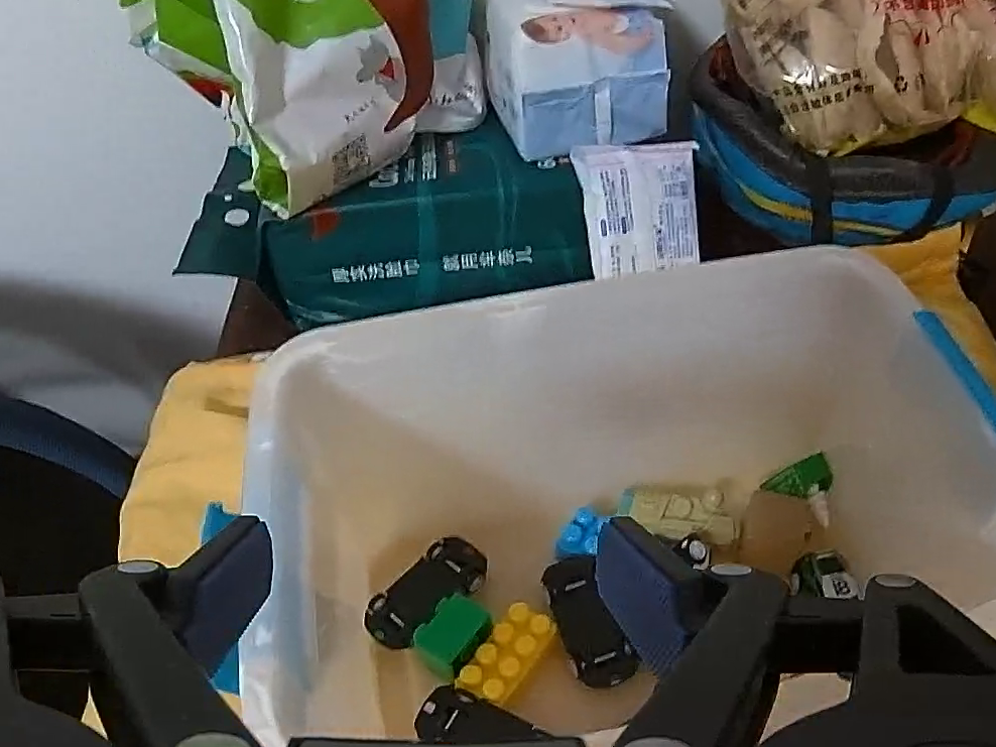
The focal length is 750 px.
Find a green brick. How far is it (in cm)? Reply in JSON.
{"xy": [455, 634], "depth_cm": 31.7}
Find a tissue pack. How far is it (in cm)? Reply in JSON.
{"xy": [581, 59], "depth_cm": 43.0}
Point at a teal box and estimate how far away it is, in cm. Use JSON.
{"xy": [434, 251], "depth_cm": 49.2}
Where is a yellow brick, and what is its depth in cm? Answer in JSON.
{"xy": [507, 651], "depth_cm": 31.8}
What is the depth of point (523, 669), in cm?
31.0
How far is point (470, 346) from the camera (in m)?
0.30
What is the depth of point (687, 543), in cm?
34.5
